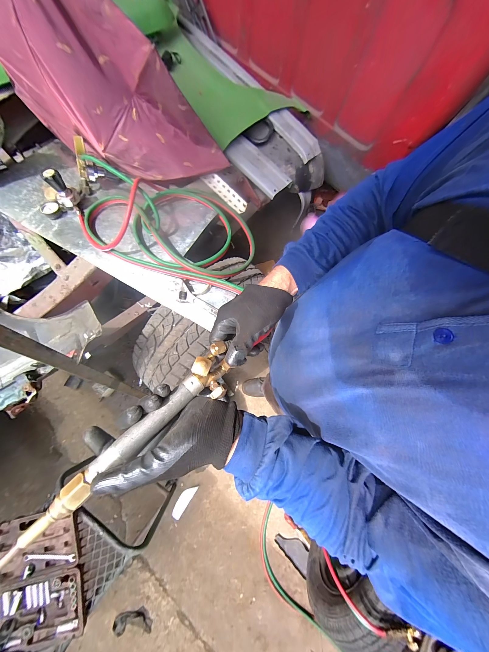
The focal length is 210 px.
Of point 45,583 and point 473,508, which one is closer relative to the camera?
point 473,508

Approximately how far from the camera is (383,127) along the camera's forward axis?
95.5 cm

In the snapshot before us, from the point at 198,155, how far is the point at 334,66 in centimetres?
88.1

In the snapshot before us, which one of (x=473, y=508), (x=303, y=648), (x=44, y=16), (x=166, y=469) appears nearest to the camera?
(x=473, y=508)

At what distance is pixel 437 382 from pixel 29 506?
2.106 m

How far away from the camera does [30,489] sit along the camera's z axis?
1302 millimetres

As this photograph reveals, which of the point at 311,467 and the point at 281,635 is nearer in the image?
the point at 311,467

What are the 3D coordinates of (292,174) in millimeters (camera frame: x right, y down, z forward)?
(227, -712, 1012)

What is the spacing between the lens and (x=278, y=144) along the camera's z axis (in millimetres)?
1006

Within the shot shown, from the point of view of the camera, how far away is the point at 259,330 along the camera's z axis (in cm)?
30.5

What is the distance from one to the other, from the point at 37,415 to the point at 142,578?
1128mm

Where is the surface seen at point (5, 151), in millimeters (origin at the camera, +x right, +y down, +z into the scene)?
(-980, -712, 879)

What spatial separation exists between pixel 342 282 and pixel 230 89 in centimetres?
115.8

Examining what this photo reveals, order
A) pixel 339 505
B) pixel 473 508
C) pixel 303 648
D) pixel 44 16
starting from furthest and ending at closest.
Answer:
pixel 303 648, pixel 44 16, pixel 339 505, pixel 473 508

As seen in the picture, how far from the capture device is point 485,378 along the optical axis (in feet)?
0.449

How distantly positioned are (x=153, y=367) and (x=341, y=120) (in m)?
1.408

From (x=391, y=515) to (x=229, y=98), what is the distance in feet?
4.544

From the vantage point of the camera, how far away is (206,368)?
0.283 metres

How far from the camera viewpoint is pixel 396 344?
0.192 m

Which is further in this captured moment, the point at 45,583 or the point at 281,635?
the point at 281,635

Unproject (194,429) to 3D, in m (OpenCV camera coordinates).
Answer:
(-0.058, 0.118, 0.246)

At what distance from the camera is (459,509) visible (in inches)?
5.78

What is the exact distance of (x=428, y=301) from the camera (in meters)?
0.175
